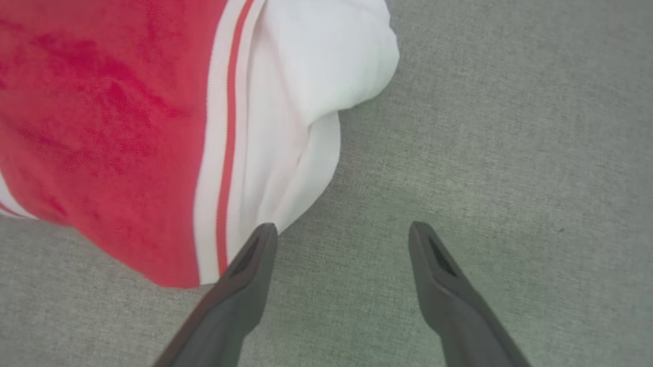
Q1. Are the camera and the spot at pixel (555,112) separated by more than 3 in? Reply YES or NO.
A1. YES

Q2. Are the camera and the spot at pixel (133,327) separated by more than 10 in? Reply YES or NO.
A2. NO

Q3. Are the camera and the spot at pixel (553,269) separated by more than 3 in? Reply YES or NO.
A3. YES

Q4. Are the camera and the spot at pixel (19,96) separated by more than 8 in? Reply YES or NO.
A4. NO

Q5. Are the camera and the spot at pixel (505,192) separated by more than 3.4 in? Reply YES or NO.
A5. YES

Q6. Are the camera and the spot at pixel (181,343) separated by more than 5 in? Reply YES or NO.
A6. NO

